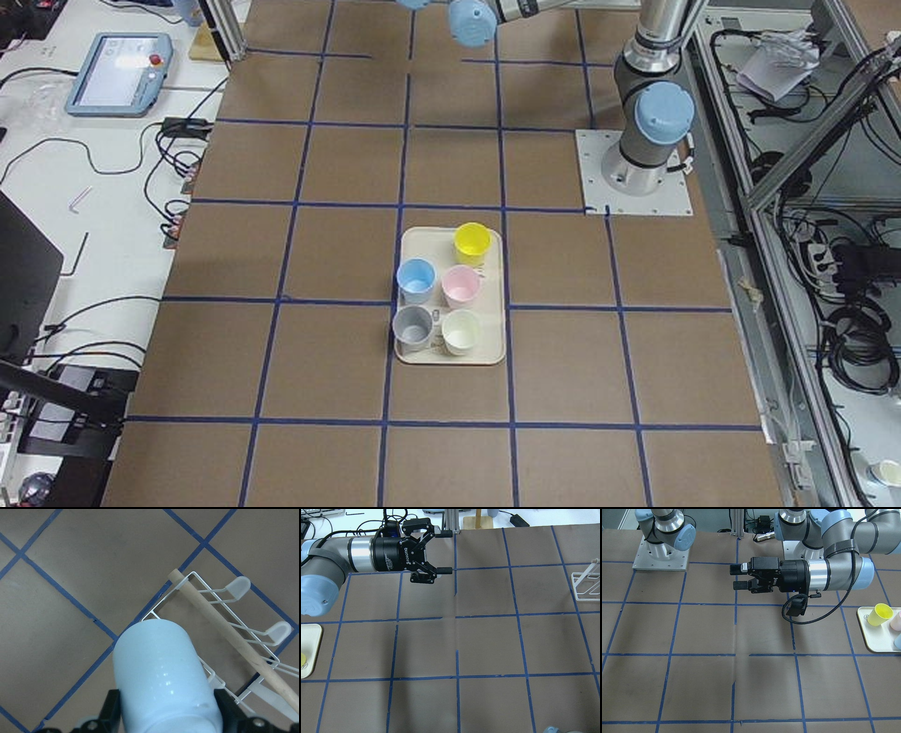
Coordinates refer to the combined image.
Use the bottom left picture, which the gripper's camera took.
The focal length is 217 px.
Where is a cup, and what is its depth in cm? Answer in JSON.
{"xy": [163, 677], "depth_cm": 14.2}
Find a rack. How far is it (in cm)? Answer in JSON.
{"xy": [238, 588], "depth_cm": 24.4}
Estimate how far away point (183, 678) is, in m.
0.14
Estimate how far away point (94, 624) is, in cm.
39.7
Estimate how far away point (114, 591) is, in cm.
39.6
